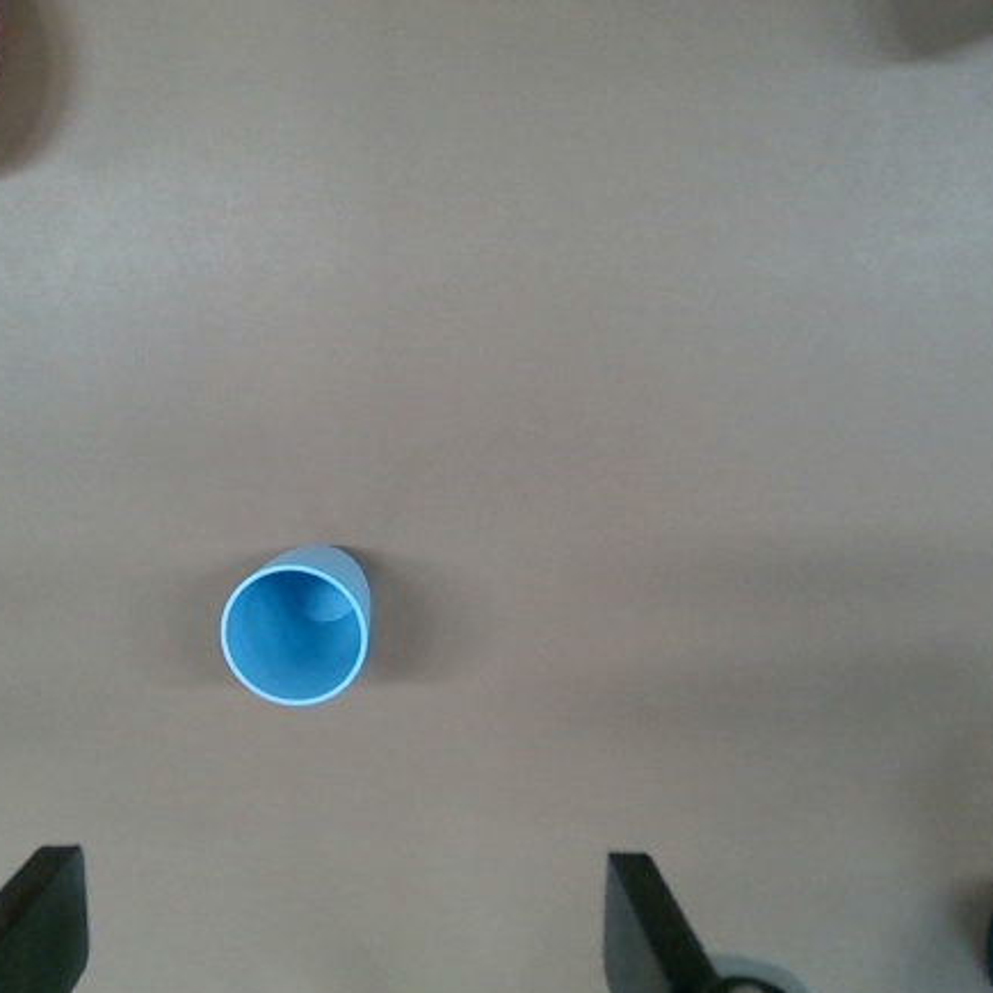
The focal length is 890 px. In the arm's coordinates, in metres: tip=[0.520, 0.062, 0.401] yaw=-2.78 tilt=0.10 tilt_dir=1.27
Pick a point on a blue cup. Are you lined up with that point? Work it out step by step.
Blue cup: at (297, 617)
Where the gripper would land: (427, 521)
Gap right in the picture ≈ -0.082 m
Gap up in the picture ≈ -0.058 m
Picture right, in the arm's axes = (cos(yaw), sin(yaw)) = (cos(-2.78), sin(-2.78)) = (-0.935, -0.354)
Picture up, in the arm's axes = (-sin(yaw), cos(yaw)) = (0.354, -0.935)
Move = gap right · picture right + gap up · picture up = -0.082 · (-0.935, -0.354) + (-0.058) · (0.354, -0.935) = (0.056, 0.083) m
Goal = tip + move = (0.520, 0.062) + (0.056, 0.083) = (0.576, 0.145) m
Length of the move = √(0.056² + 0.083²) = 0.100 m
Lined up (within 0.02 m)? 0.100 ≥ 0.02, so no
